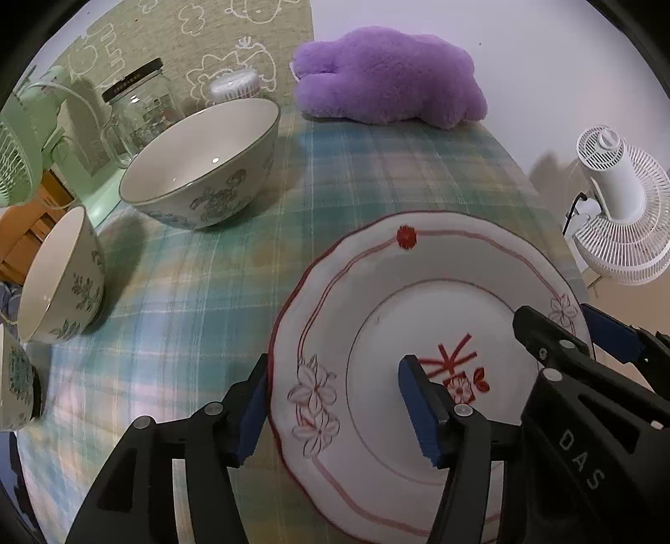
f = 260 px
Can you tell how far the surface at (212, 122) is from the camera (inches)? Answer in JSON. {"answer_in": 6.3}
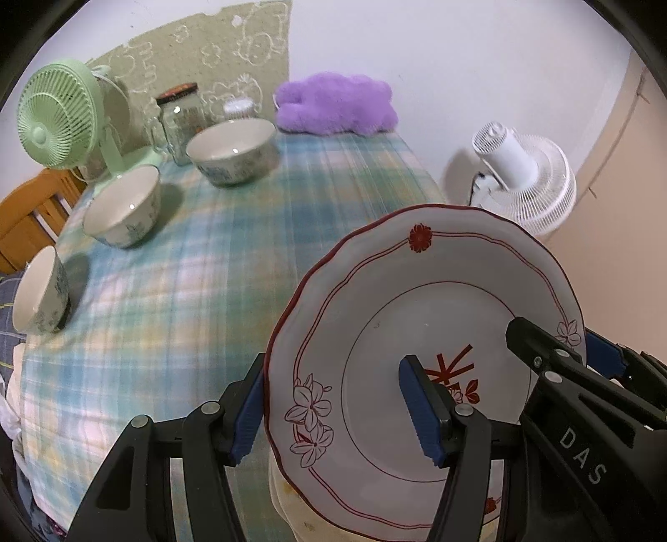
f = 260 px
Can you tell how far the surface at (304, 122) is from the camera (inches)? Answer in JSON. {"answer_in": 14.7}
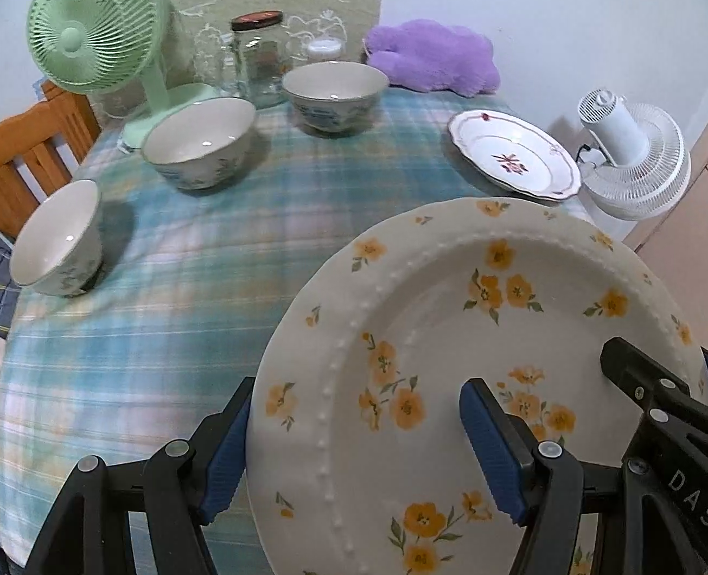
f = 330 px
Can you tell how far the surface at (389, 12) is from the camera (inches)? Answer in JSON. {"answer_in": 16.0}
